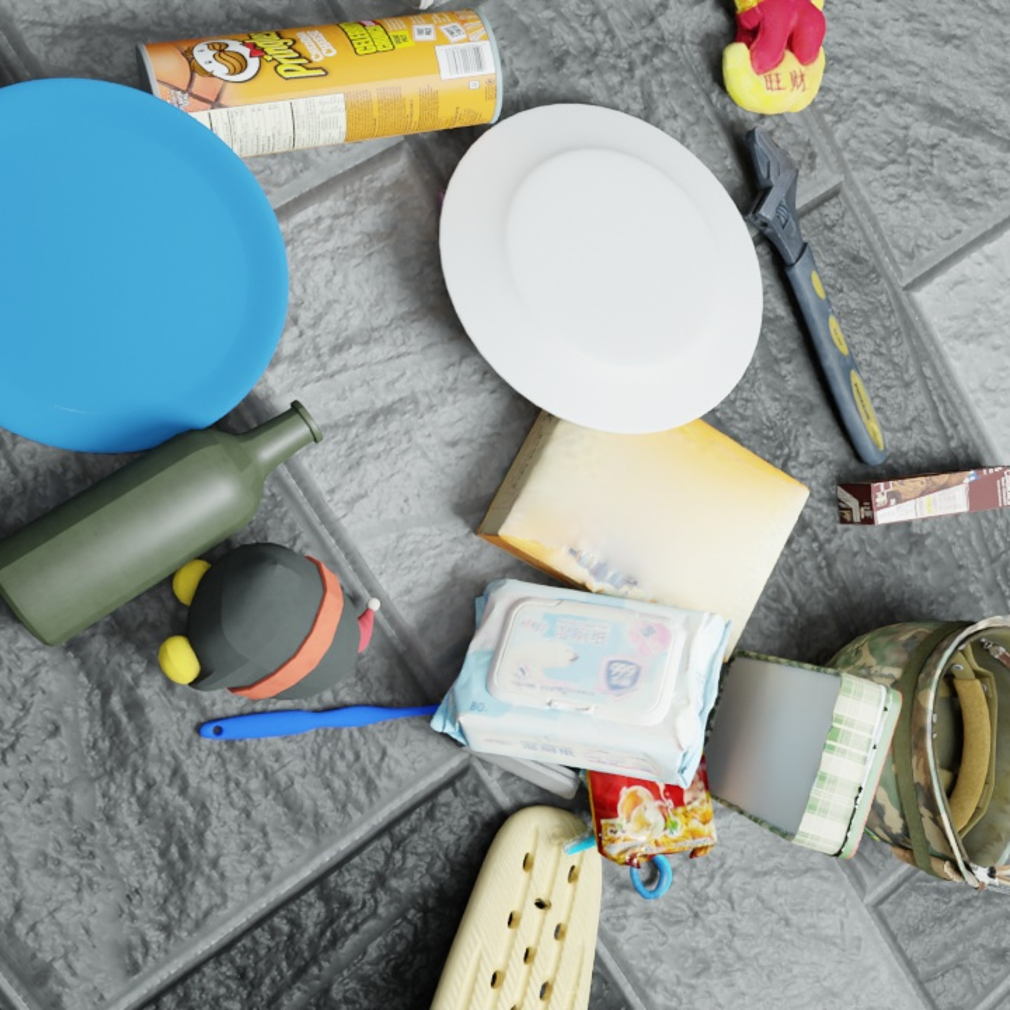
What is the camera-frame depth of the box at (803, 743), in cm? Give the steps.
Edge pixels: (830, 668), (783, 838)
Real size across the line of sight ≈ 12.2 cm
Size in pixels = √((830 − 783)² + (838 − 668)²) = 176 px
Focal length ≈ 1290 px
Distance = focal length × real size / size in pixels = 1290 × 12.2 / 176 = 89.4 cm
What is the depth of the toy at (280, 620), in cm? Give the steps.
Edge pixels: (161, 644), (368, 643)
Real size across the line of sight ≈ 13.2 cm
Size in pixels = √((368 − 161)² + (644 − 643)²) = 207 px
Distance = focal length × real size / size in pixels = 1290 × 13.2 / 207 = 82.3 cm
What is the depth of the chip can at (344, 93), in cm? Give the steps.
Edge pixels: (150, 90), (499, 53)
Real size across the line of sight ≈ 22.6 cm
Size in pixels = √((499 − 150)² + (90 − 53)²) = 351 px
Distance = focal length × real size / size in pixels = 1290 × 22.6 / 351 = 83.1 cm
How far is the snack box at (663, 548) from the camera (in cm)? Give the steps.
Edge pixels: (520, 445), (772, 571)
Real size across the line of sight ≈ 19.9 cm
Size in pixels = √((772 − 520)² + (571 − 445)²) = 282 px
Distance = focal length × real size / size in pixels = 1290 × 19.9 / 282 = 91.0 cm
